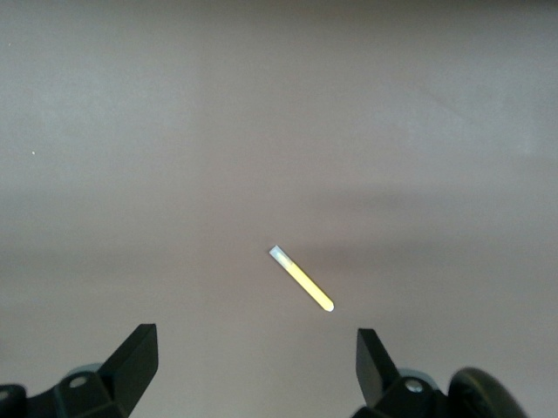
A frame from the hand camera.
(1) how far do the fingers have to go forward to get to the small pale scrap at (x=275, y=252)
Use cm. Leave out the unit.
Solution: 32.3
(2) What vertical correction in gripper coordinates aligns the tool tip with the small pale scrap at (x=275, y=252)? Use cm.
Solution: 3.8 down
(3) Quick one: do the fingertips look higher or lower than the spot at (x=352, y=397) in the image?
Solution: higher
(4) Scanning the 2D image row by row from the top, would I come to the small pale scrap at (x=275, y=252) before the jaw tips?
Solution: yes
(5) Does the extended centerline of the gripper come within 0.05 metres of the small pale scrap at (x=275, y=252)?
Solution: yes
